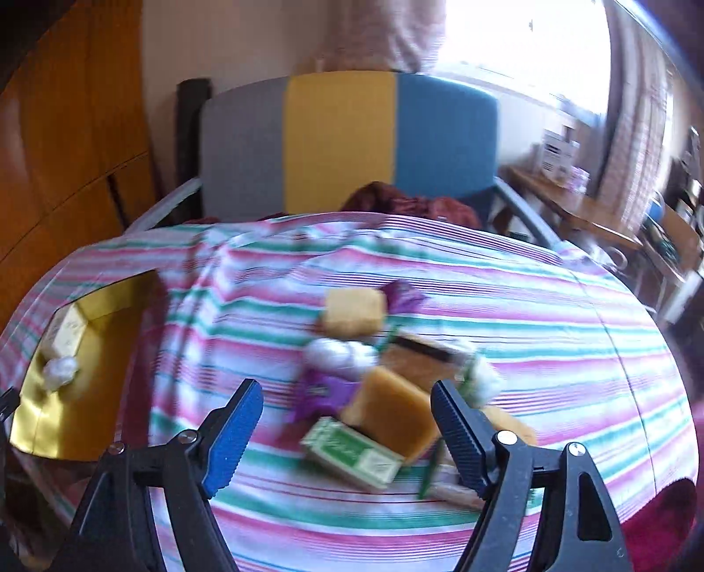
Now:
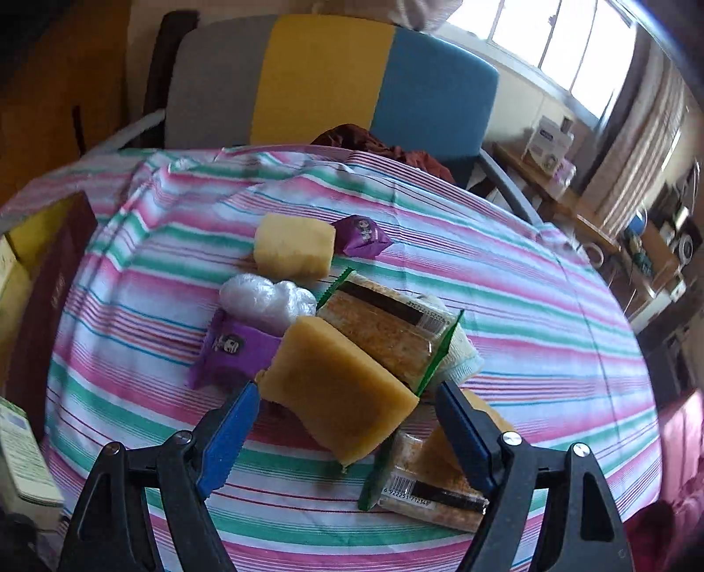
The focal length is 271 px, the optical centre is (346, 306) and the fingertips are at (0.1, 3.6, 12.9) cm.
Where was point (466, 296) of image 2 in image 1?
[492, 330]
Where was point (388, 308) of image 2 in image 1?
[427, 352]
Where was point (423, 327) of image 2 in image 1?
[453, 363]
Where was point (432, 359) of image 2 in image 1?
[461, 385]
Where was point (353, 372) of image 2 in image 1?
[407, 399]
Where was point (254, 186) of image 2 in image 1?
[310, 259]
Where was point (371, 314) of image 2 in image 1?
[415, 358]
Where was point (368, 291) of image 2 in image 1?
[411, 342]
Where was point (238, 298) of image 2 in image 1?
[321, 358]
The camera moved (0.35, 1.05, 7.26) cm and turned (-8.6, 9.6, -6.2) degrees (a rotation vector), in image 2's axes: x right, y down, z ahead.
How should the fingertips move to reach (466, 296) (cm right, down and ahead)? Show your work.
Same point in image 1: (492, 330)
Lens distortion: too large to triangulate
Estimated depth ≈ 26.8 cm
Right of the camera ≈ 12.7 cm
Down from the camera ≈ -1.1 cm
From the fingertips = (right, down, depth) - fingertips = (12.7, -1.1, 26.8) - (0.1, 3.6, 12.9) = (12.6, -4.7, 13.9) cm
Is that point where the fingertips would close? no
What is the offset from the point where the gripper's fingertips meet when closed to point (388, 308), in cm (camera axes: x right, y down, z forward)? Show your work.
Same point in image 1: (427, 352)
Lens distortion: too large to triangulate
Estimated depth ≈ 17.4 cm
Right of the camera = (x - centre x) × depth / focal length = (388 - 346) × 17.4 / 271 = 2.7 cm
Down from the camera = (y - centre y) × depth / focal length = (308 - 306) × 17.4 / 271 = 0.1 cm
From the fingertips = (right, down, depth) - fingertips = (2.7, 0.1, 17.4) - (0.1, 3.6, 12.9) = (2.6, -3.5, 4.5) cm
Is that point where the fingertips would close? no
